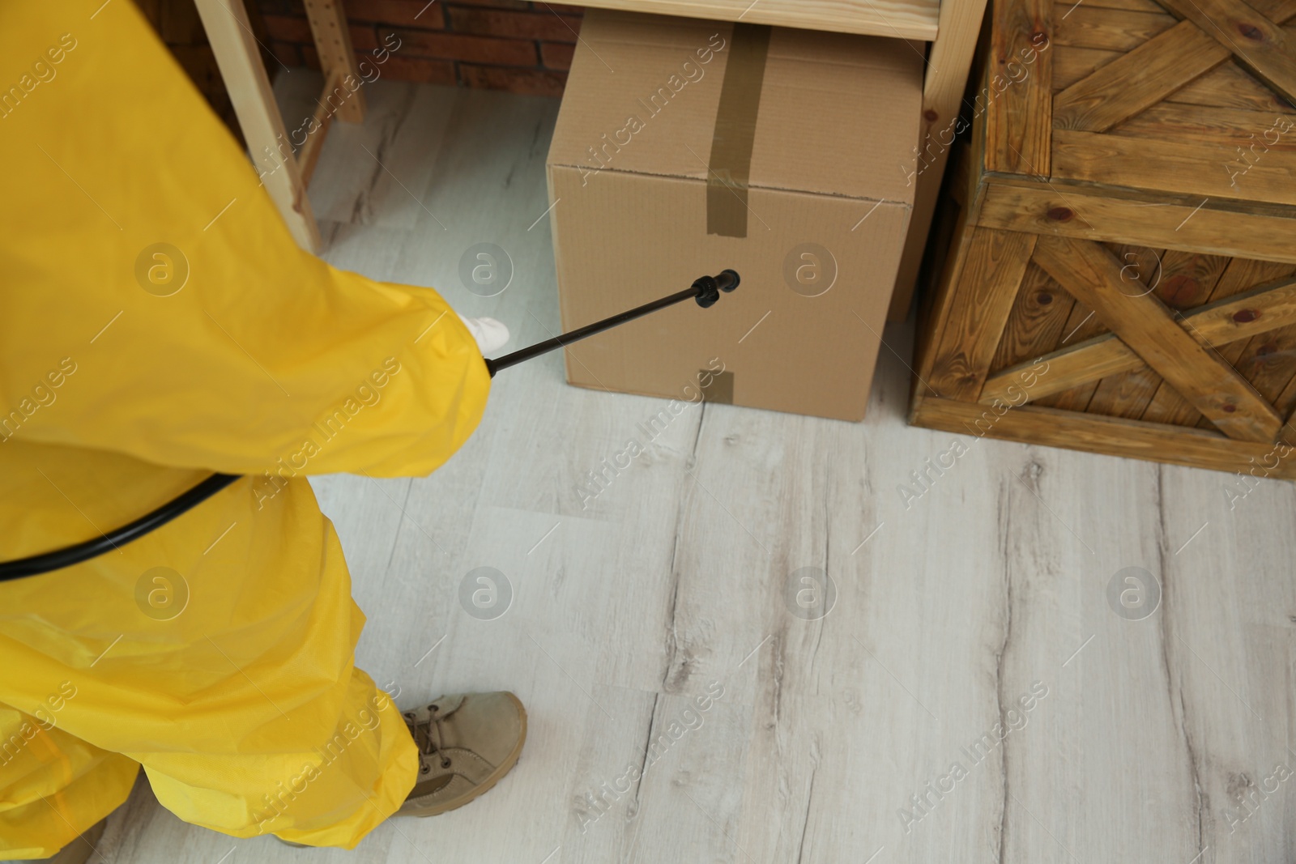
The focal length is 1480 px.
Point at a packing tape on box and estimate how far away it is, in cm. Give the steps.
Position in the image: (735, 131)
Edge pixels: (719, 235), (751, 25)
Size in pixels = sqrt((751 - 719)**2 + (235 - 25)**2) = 212 px
True size ~ 24.7 cm
Distance from the camera = focal length * true size / size in pixels = 1480 * 24.7 / 212 = 172.4 cm
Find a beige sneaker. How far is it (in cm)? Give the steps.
Position in the image: (463, 749)
Edge pixels: (402, 815), (512, 695)
Size in pixels = sqrt((512 - 402)**2 + (815 - 695)**2) = 163 px
True size ~ 19.0 cm
Distance from the camera = focal length * true size / size in pixels = 1480 * 19.0 / 163 = 172.5 cm
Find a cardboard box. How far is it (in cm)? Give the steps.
Position in the image: (739, 203)
Edge pixels: (719, 25), (751, 406)
Size in pixels = sqrt((751 - 719)**2 + (406 - 25)**2) = 382 px
True size ~ 45.4 cm
Distance from the camera = focal length * true size / size in pixels = 1480 * 45.4 / 382 = 175.9 cm
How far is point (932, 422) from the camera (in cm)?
196.2
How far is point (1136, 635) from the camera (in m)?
1.816
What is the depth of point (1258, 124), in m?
1.631
